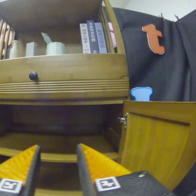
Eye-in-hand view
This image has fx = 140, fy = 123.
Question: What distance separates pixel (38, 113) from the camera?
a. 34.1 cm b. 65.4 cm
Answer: b.

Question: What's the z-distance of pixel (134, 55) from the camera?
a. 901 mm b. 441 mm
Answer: a.

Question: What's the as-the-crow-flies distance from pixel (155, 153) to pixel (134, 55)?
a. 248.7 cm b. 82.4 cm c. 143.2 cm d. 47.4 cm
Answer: b.

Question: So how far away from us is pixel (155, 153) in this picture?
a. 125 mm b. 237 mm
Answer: b.

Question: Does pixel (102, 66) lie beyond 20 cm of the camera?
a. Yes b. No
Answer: a.

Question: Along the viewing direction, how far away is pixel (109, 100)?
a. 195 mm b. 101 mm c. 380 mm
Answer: c.

